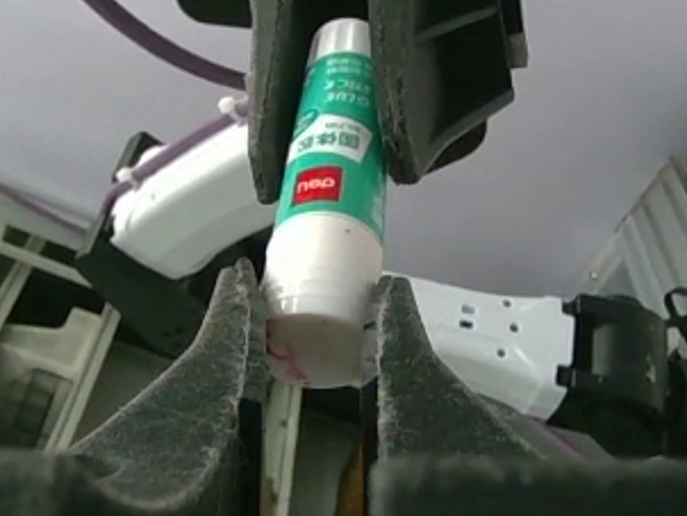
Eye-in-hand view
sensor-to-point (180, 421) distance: 87 millimetres.
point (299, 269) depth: 139 millimetres.
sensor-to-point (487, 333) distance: 549 millimetres.
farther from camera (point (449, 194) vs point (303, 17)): Point (449, 194).
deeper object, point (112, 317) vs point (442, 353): Point (112, 317).
